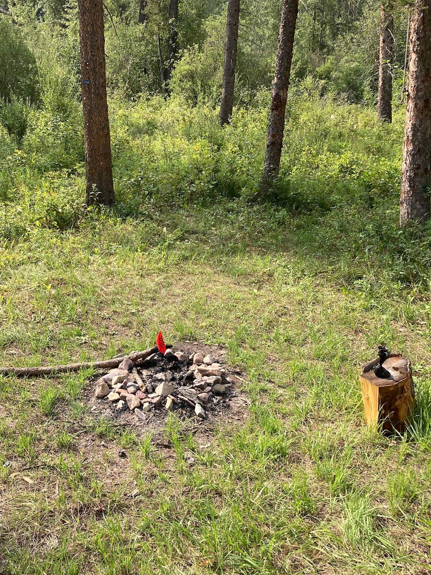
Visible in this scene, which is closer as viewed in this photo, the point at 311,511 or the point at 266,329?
the point at 311,511

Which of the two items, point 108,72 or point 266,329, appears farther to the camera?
point 108,72

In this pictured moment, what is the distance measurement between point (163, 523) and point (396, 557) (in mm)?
1242

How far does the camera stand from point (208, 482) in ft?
9.99

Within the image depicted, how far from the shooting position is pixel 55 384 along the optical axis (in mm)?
3920

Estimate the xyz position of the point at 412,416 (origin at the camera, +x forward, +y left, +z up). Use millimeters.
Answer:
(3550, -1410, -912)

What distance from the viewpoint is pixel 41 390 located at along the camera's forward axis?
3.75 meters

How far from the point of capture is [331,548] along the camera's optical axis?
105 inches

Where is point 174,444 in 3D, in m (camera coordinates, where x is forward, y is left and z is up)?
(3.31, 0.29, -1.07)

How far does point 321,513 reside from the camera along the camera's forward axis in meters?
2.88

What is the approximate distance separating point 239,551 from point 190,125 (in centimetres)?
1158

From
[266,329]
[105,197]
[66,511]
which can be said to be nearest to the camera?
[66,511]

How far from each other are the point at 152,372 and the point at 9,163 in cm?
639

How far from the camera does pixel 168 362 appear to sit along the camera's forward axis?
4.15 meters

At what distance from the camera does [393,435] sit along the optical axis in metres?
3.48

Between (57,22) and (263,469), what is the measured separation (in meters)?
28.4

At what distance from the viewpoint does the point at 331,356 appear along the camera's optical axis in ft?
14.5

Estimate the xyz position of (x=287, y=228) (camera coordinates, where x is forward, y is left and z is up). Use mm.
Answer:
(7438, -1141, 952)

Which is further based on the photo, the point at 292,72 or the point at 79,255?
the point at 292,72

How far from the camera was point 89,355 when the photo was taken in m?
4.33

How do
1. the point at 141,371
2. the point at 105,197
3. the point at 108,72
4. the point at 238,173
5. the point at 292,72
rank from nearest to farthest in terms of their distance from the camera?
1. the point at 141,371
2. the point at 105,197
3. the point at 238,173
4. the point at 108,72
5. the point at 292,72

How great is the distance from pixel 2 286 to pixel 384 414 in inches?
163

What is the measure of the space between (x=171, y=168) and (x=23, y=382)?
6261 mm
